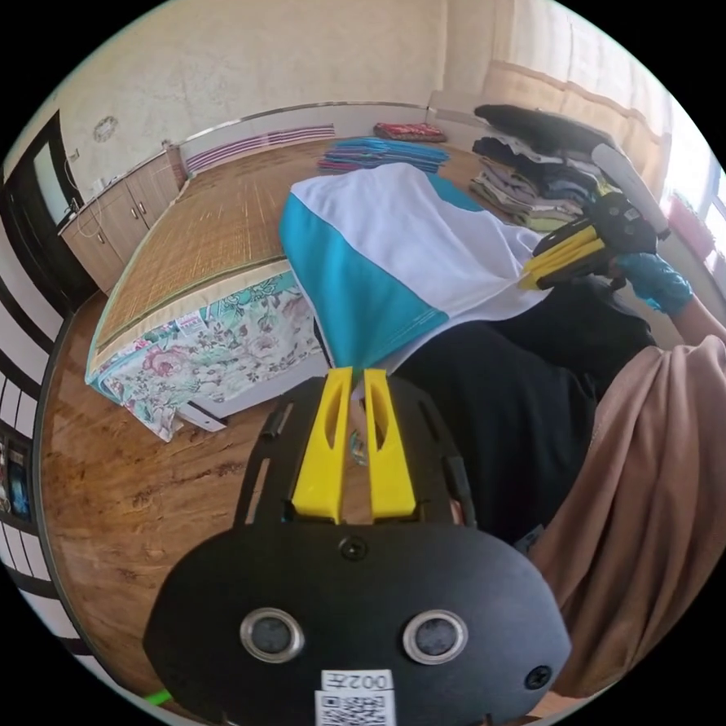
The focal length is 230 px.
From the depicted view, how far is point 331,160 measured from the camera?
689mm

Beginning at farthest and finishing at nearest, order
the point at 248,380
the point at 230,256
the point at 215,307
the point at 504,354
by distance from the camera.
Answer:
the point at 248,380
the point at 230,256
the point at 215,307
the point at 504,354

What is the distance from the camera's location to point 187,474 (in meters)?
0.642

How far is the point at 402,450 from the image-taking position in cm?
7.6

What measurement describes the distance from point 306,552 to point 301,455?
0.111 ft

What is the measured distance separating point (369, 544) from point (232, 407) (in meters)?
0.768

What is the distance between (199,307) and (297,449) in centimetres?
39.3

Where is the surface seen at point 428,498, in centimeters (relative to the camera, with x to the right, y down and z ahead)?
(2.0, 4.0, 6.0)

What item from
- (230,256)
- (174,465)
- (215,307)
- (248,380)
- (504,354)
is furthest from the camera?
(174,465)

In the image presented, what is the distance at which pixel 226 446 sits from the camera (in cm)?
71.1

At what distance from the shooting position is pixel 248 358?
0.468m

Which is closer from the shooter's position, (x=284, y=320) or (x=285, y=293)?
(x=285, y=293)

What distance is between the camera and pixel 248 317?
38.5 cm

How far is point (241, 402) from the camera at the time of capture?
0.675m

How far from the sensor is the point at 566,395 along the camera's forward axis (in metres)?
0.135

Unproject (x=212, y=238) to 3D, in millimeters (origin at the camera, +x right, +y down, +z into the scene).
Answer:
(-375, -312, 451)

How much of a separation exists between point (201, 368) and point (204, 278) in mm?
190

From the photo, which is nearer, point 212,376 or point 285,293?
point 285,293

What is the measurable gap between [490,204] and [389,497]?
0.878 m

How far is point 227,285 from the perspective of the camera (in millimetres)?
347

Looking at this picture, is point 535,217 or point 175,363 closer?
point 175,363

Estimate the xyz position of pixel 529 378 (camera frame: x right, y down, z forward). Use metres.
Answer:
(0.125, 0.011, 0.147)
